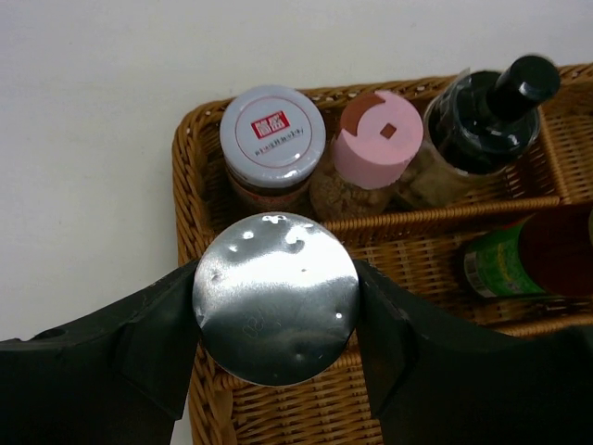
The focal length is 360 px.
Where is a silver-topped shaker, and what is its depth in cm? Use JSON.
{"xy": [275, 297], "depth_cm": 11.5}
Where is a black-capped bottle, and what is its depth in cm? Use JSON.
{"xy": [482, 121], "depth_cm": 19.7}
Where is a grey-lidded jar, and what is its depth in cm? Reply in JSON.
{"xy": [274, 131], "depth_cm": 20.8}
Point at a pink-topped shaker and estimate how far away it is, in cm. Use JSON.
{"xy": [378, 140], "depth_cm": 19.6}
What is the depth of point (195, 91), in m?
0.33
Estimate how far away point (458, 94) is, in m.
0.21
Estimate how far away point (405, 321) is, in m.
0.08
